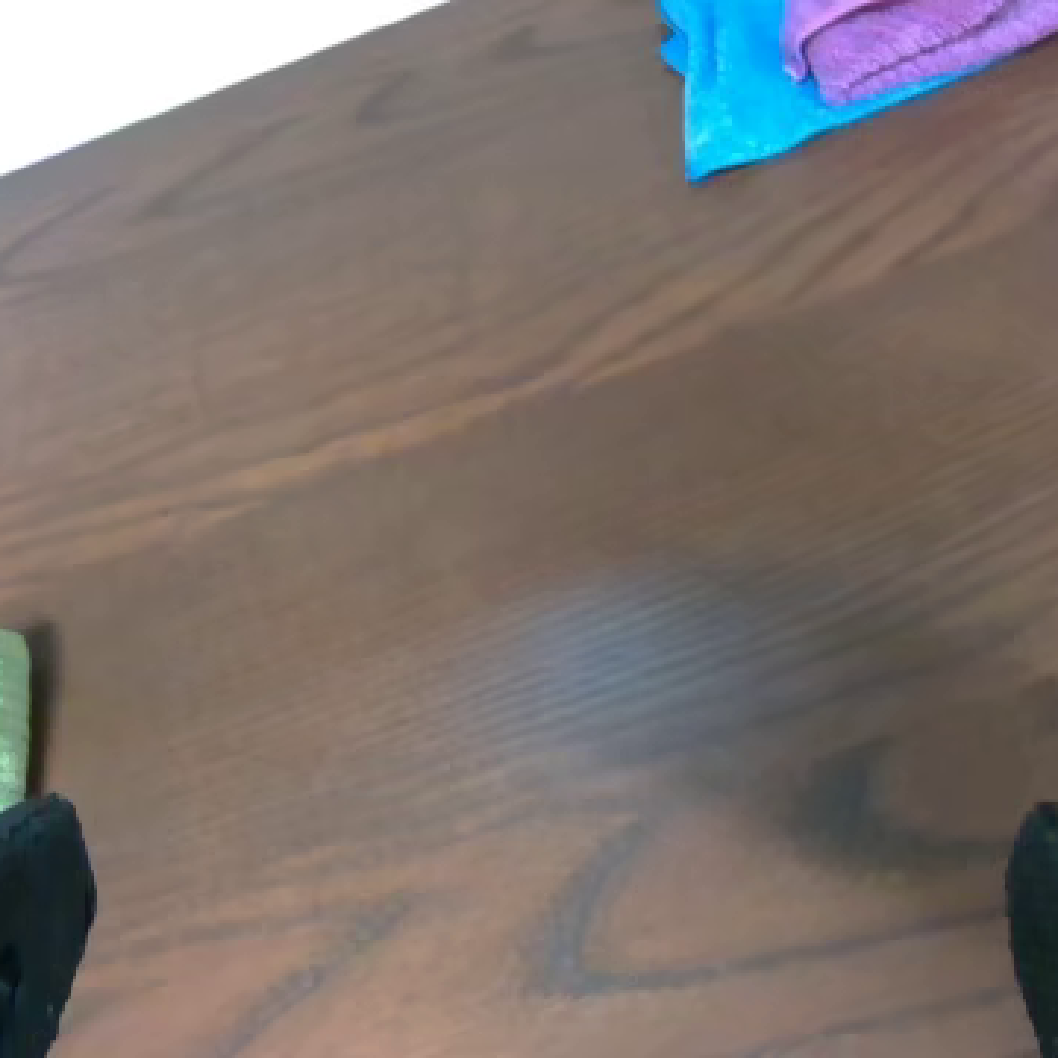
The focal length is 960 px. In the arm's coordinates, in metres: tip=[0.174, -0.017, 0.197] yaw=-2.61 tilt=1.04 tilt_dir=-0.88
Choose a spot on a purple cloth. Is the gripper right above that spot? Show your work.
Purple cloth: pixel (900, 54)
Spot straight below the gripper: below the image
Error right in the image ≈ 0.121 m
Error up in the image ≈ 0.395 m
Image right, in the arm's axes = (cos(yaw), sin(yaw)) = (cos(-2.61), sin(-2.61)) = (-0.862, -0.507)
Image up, in the arm's axes = (-sin(yaw), cos(yaw)) = (0.507, -0.862)
Move = error right × image right + error up × image up = 0.121 × (-0.862, -0.507) + 0.395 × (0.507, -0.862) = (0.096, -0.402) m
New position = tip + move = (0.174, -0.017) + (0.096, -0.402) = (0.270, -0.419) m
Length of the move = √(0.096² + (-0.402)²) = 0.413 m
Lined up (within 0.02 m)? 0.413 ≥ 0.02, so no
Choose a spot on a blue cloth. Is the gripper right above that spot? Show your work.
Blue cloth: pixel (756, 113)
Spot straight below the gripper: below the image
Error right in the image ≈ 0.055 m
Error up in the image ≈ 0.390 m
Image right, in the arm's axes = (cos(yaw), sin(yaw)) = (cos(-2.61), sin(-2.61)) = (-0.862, -0.507)
Image up, in the arm's axes = (-sin(yaw), cos(yaw)) = (0.507, -0.862)
Move = error right × image right + error up × image up = 0.055 × (-0.862, -0.507) + 0.390 × (0.507, -0.862) = (0.150, -0.364) m
New position = tip + move = (0.174, -0.017) + (0.150, -0.364) = (0.324, -0.381) m
Length of the move = √(0.150² + (-0.364)²) = 0.394 m
Lined up (within 0.02 m)? 0.394 ≥ 0.02, so no
